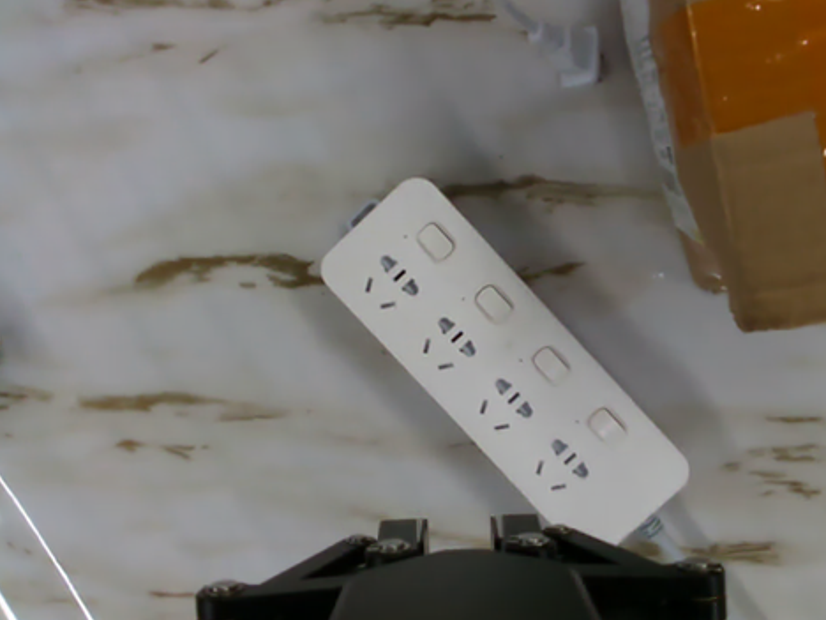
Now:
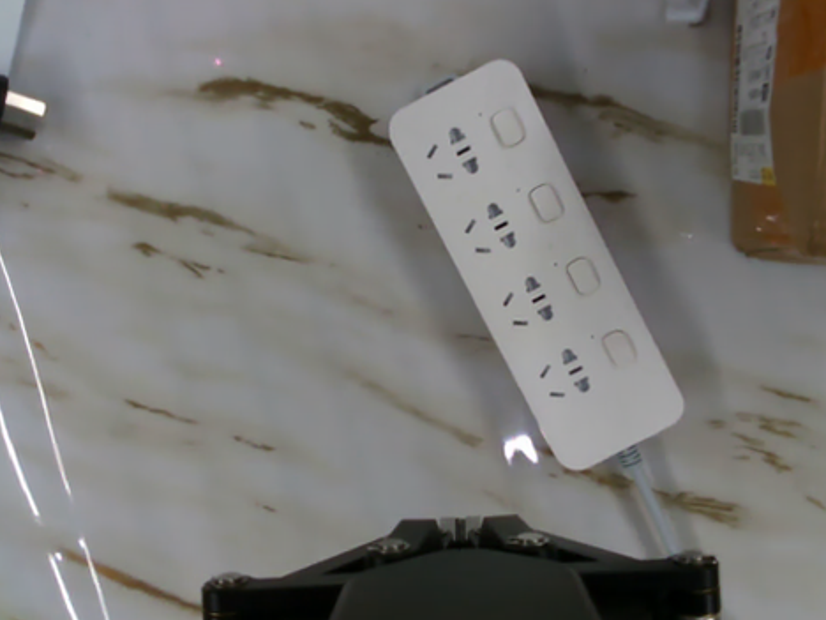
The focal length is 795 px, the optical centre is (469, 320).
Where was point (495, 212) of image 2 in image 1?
[447, 326]
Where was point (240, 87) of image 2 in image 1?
[174, 267]
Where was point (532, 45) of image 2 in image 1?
[442, 147]
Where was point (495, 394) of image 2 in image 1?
[501, 494]
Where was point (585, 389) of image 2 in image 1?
[584, 474]
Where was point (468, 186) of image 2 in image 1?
[413, 308]
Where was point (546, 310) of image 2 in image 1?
[524, 407]
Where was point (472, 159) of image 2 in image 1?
[409, 282]
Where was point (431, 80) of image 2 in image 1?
[354, 209]
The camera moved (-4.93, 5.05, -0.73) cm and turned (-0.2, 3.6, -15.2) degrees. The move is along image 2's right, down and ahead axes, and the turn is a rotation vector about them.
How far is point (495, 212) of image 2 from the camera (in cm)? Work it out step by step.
In image 1: (447, 326)
Lens distortion: small
Corrected for the turn = (447, 326) rotated by (0.2, -3.6, 15.2) degrees = (397, 311)
Parallax in y = 311 − 212 = 99 px
Pixels from centre = 311 − 320 = -9 px
Depth = (focal length × move down − pixels from centre × move ahead) ÷ parallax = (795 × 5.05 − (-9) × (-0.73)) ÷ 99 = (4014.75 − 6.57) ÷ 99 = 4008.18 ÷ 99 = 40.5 cm
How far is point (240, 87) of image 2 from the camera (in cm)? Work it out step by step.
In image 1: (174, 267)
Lens distortion: small
Corrected for the turn = (174, 267) rotated by (0.2, -3.6, 15.2) degrees = (142, 179)
Parallax in x = 142 − 240 = -98 px
Pixels from centre = 142 − 469 = -327 px
Depth = (focal length × move right − pixels from centre × move ahead) ÷ parallax = (795 × (-4.93) − (-327) × (-0.73)) ÷ (-98) = (-3919.35 − 238.71) ÷ (-98) = -4158.06 ÷ (-98) = 42.4 cm
